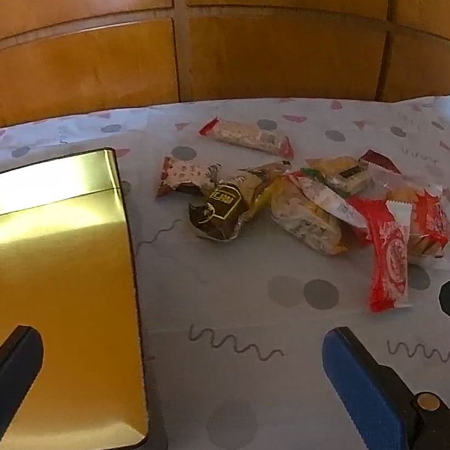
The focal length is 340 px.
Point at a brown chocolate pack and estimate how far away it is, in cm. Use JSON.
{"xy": [219, 206], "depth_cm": 29.2}
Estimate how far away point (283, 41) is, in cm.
48.9
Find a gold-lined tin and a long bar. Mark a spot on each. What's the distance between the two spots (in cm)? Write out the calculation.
Gold-lined tin: pixel (3, 284), depth: about 27.4 cm
Long bar: pixel (248, 136), depth: about 40.5 cm
Difference in the image plane: about 29.7 cm
Depth difference = 40.5 - 27.4 = 13.1 cm
Distance = sqrt(difference in the image plane^2 + depth difference^2) = sqrt(29.7^2 + 13.1^2) = 32.5 cm
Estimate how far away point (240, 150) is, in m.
0.415
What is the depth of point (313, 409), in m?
0.183
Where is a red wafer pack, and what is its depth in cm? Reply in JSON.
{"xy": [388, 258], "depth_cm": 22.9}
